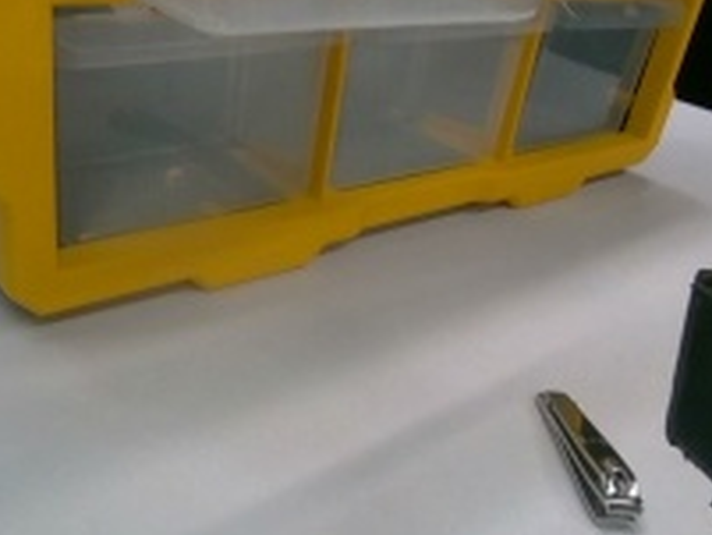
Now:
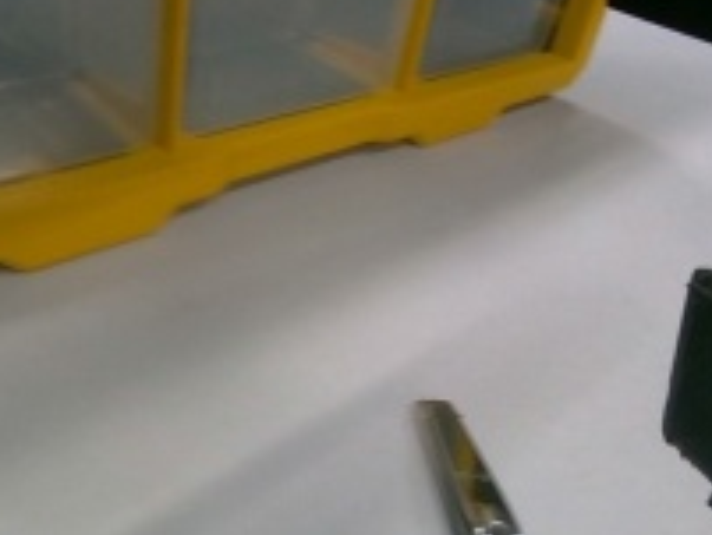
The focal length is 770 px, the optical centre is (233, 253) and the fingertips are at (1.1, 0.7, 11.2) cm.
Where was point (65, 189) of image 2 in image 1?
[239, 226]
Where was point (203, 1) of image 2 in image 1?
[352, 83]
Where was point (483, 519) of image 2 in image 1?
[605, 467]
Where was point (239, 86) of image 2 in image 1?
[370, 152]
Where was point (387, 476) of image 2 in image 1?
[517, 445]
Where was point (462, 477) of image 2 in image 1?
[582, 441]
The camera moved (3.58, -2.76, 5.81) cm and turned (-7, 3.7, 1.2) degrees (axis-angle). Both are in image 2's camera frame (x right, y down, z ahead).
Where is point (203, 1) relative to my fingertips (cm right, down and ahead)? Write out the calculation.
Match in image 1: (352, 83)
Lens distortion: small
Without the rotation = (352, 83) rotated by (7, -3.7, -1.2) degrees = (300, -19)
Disparity in x = 300 - 203 = 97 px
Pixels from centre = 300 - 233 = 67 px
Depth = (focal length * move right - pixels from centre * move ahead) / disparity = (770 * 3.58 - 67 * 5.81) / 97 = (2756.6 - 389.27) / 97 = 2367.33 / 97 = 24.4 cm
Right of the camera = (x - centre x) * depth / focal length = (203 - 233) * 24.4 / 770 = -1.0 cm
Down from the camera = (y - centre y) * depth / focal length = (1 - 253) * 24.4 / 770 = -8.0 cm
From the fingertips = (right, down, depth) - fingertips = (-1.0, -8.0, 24.4) - (1.1, 0.7, 11.2) = (-2.1, -8.7, 13.2) cm
Is that point where the fingertips would close? no
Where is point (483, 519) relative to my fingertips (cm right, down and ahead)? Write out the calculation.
Match in image 1: (605, 467)
Lens distortion: small
Without the rotation = (605, 467) rotated by (7, -3.7, -1.2) degrees = (540, 357)
Disparity in y = 357 - 519 = -162 px
Pixels from centre = 357 - 253 = 104 px
Depth = (focal length * move down - pixels from centre * move ahead) / disparity = (770 * (-2.76) - 104 * 5.81) / (-162) = (-2125.2 - 604.24) / (-162) = -2729.44 / (-162) = 16.8 cm
Right of the camera = (x - centre x) * depth / focal length = (483 - 233) * 16.8 / 770 = 5.5 cm
Down from the camera = (y - centre y) * depth / focal length = (519 - 253) * 16.8 / 770 = 5.8 cm
From the fingertips = (right, down, depth) - fingertips = (5.5, 5.8, 16.8) - (1.1, 0.7, 11.2) = (4.4, 5.1, 5.6) cm
Is that point where the fingertips would close? no
